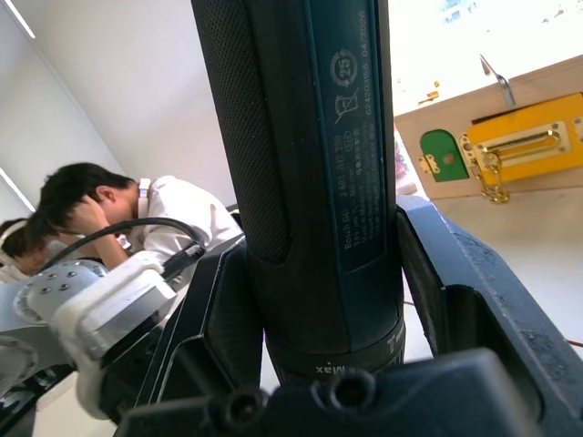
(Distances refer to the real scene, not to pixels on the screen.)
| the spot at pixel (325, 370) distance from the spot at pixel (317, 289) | 2.3 cm |
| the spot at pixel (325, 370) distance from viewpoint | 8.2 cm |
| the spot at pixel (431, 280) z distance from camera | 6.1 cm |
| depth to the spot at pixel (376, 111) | 6.3 cm |
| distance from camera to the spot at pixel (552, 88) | 30.8 cm |
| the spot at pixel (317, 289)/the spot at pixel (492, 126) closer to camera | The spot at pixel (317, 289) |
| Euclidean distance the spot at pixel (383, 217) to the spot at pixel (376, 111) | 2.1 cm |
